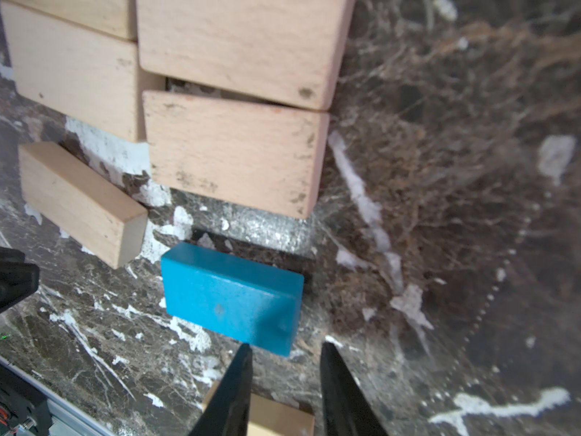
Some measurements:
### Along the approach axis only, how far from the fingertips to the teal rectangular block at (235, 295), in cm? Round it. Tell me briefly.
The teal rectangular block at (235, 295) is 1 cm ahead.

### Please tell me the depth of the wide tan block at (68, 193) as seen from the camera. (Unit: cm) Round it. Tell me briefly.
Estimated at 11 cm.

### is the wide tan block at (68, 193) left of the jaws
yes

### Should you shift left or right to be lined up with the teal rectangular block at (235, 295)? Tell me briefly.
That's left.

### Homework: in the wrist camera image, how far above or below the gripper axis is the teal rectangular block at (235, 295), in cm? Round it. Tell me briefly.
You need 2 cm up.

### Estimate the vertical offset, in the gripper's own frame, from the end-effector axis to the wide tan block at (68, 193). (Unit: cm) Round it. Tell me briefly.
Shift 5 cm up to line up.

